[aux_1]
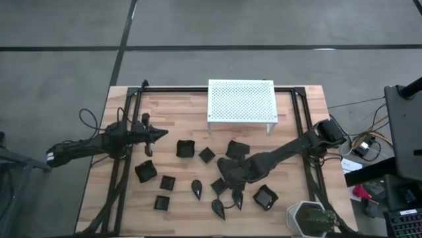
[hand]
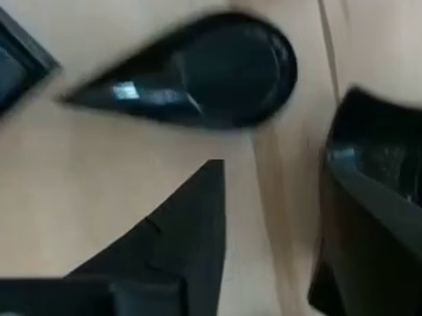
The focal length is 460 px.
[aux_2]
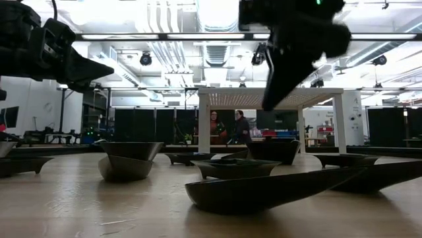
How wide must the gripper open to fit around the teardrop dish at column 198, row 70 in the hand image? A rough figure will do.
4 cm
